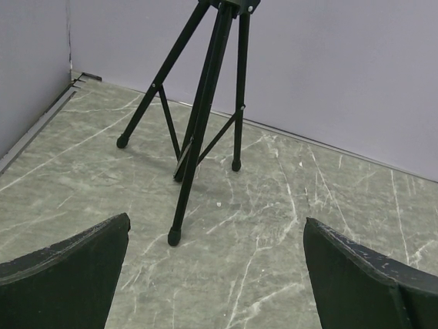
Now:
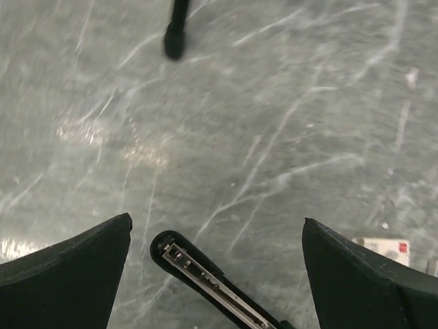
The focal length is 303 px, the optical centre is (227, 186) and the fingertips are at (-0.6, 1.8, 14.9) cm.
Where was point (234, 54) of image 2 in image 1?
[207, 238]
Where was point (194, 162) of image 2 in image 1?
[196, 304]
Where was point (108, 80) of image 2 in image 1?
[137, 262]
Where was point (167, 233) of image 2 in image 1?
out of view
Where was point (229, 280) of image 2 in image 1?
out of view
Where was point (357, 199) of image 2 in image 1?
[309, 312]
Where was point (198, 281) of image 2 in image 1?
out of view
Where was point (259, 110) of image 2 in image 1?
[230, 266]
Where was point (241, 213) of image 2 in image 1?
out of view
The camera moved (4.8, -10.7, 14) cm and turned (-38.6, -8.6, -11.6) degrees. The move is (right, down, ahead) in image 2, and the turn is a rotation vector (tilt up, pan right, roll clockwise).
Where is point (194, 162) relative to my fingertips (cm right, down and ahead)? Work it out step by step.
Match in image 1: (196, 304)
Lens distortion: small
Without the rotation = (196, 304) rotated by (38.6, 8.6, 11.6) degrees = (242, 89)
Shift in y = 89 - 162 = -73 px
Pixels from centre = 89 - 186 = -97 px
Depth = (focal length * move down - pixels from centre * move ahead) / shift = (303 * (-10.7) - (-97) * 14) / (-73) = (-3242.1 - (-1358)) / (-73) = -1884.1 / (-73) = 25.8 cm
Right of the camera = (x - centre x) * depth / focal length = (194 - 227) * 25.8 / 303 = -2.8 cm
Down from the camera = (y - centre y) * depth / focal length = (162 - 186) * 25.8 / 303 = -2.0 cm
Offset = (right, down, depth) - fingertips = (-2.8, -2.0, 25.8) - (-0.6, 1.8, 14.9) = (-2.2, -3.8, 10.9) cm
Between the fingers? no
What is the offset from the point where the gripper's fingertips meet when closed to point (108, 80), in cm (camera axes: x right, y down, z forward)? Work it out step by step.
Match in image 1: (137, 262)
Lens distortion: small
Without the rotation = (137, 262) rotated by (38.6, 8.6, 11.6) degrees = (189, 33)
Shift in x = 189 - 108 = 81 px
Pixels from centre = 189 - 227 = -38 px
Depth = (focal length * move right - pixels from centre * move ahead) / shift = (303 * 4.8 - (-38) * 14) / 81 = (1454.4 - (-532)) / 81 = 1986.4 / 81 = 24.5 cm
Right of the camera ≈ -9.7 cm
Down from the camera ≈ -8.7 cm
Offset = (right, down, depth) - fingertips = (-9.7, -8.7, 24.5) - (-0.6, 1.8, 14.9) = (-9.1, -10.5, 9.6) cm
Between the fingers? no
